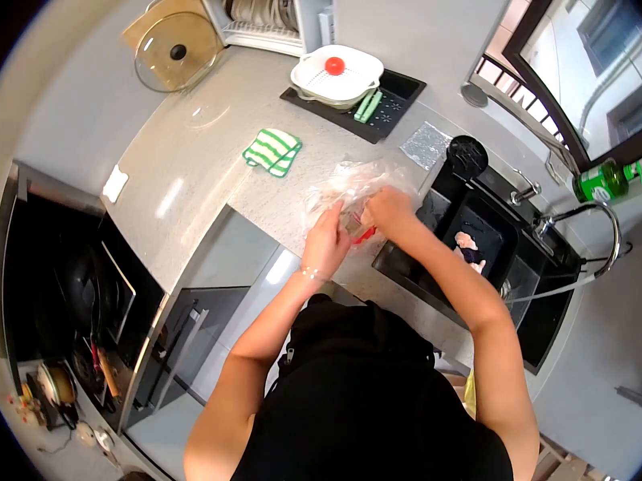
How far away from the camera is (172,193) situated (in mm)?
642

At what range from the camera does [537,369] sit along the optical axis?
47.4 centimetres

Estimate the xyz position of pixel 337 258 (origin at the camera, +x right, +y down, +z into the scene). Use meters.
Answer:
(0.026, 0.030, 0.399)

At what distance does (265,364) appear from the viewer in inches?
14.41

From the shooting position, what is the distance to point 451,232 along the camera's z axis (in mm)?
682

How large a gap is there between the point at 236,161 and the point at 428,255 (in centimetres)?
55.4

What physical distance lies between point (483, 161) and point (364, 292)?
0.497 m

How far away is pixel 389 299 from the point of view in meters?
0.547

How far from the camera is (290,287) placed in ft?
1.291

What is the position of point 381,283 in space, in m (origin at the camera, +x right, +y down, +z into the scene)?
(0.142, 0.101, 0.564)

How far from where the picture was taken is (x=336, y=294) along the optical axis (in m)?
1.347

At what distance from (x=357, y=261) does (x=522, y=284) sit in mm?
718

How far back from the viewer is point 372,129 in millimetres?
625

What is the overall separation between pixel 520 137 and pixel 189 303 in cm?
118.9

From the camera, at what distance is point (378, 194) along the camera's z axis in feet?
1.406

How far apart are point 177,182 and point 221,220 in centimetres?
19.7

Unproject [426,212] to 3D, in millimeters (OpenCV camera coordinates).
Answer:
(360, -95, 791)
